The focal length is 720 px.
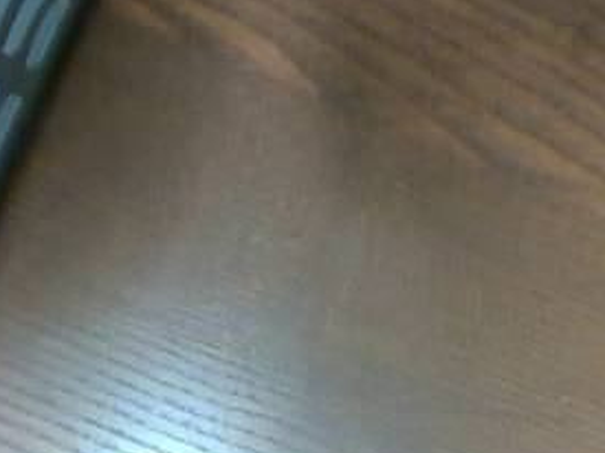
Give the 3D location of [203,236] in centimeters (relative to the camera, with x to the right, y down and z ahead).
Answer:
(-3.8, 0.4, 29.8)

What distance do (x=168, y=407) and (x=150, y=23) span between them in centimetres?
15.2

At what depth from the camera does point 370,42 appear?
0.298 metres

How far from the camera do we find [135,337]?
29.7 centimetres

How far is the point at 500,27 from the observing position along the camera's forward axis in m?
0.297

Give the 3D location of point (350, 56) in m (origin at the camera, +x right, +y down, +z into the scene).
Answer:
(0.021, -0.069, 0.298)

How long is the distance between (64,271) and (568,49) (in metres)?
0.225

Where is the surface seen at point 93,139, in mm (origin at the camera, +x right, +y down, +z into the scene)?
(-79, -33, 299)

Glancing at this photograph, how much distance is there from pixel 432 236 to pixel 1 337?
0.174 meters

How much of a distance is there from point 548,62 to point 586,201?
0.061m

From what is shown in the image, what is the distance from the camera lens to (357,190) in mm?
297

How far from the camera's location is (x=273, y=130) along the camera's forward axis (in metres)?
0.298

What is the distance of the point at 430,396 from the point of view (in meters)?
0.296

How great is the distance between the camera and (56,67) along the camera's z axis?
0.982 feet

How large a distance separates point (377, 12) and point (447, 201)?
0.082 meters

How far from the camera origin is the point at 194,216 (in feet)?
0.977

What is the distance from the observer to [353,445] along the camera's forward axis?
0.296 meters

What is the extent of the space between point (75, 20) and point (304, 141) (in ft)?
0.317
